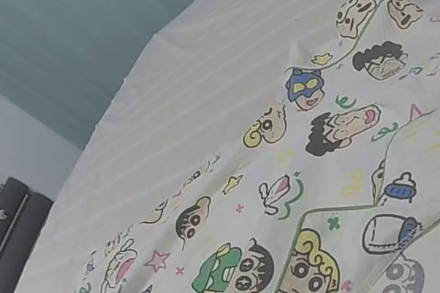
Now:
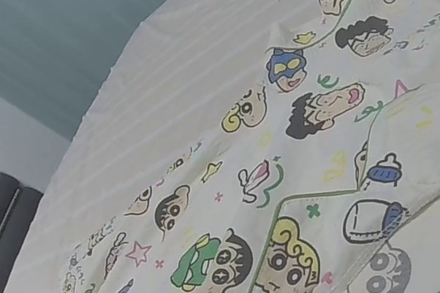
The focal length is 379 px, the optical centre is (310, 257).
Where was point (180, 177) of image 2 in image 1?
[199, 188]
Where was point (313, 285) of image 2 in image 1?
[333, 292]
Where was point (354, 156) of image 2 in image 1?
[371, 174]
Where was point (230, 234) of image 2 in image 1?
[252, 243]
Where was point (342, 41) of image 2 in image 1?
[359, 64]
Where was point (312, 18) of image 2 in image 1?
[329, 40]
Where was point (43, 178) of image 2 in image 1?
[54, 185]
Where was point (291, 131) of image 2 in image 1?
[311, 148]
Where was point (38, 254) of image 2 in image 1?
[50, 259]
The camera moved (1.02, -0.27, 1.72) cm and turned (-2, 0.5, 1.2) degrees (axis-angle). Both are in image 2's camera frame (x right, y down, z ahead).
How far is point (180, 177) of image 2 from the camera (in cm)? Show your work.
Match in image 1: (199, 188)
Lens distortion: too large to triangulate
Estimated depth: about 33.9 cm
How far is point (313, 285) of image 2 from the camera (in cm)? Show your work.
Match in image 1: (333, 292)
Lens distortion: small
Corrected for the turn = (333, 292) rotated by (2, -0.5, -1.2) degrees = (330, 278)
Disparity in x = 330 - 313 = 17 px
Pixels from centre = 330 - 310 = 20 px
Depth = (focal length * move right - pixels from centre * move ahead) / disparity = (379 * 1.02 - 20 * 1.72) / 17 = (386.58 - 34.4) / 17 = 352.18 / 17 = 20.7 cm
